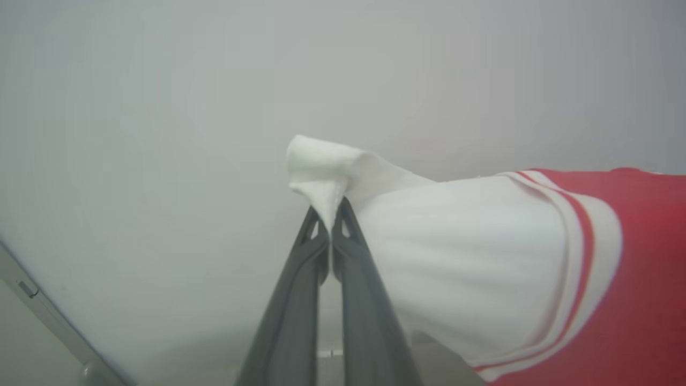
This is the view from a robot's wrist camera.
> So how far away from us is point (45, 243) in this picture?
approximately 390 millimetres
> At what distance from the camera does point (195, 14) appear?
approximately 299 millimetres
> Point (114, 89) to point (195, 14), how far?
approximately 141 millimetres
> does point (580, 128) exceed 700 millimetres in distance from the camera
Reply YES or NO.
NO
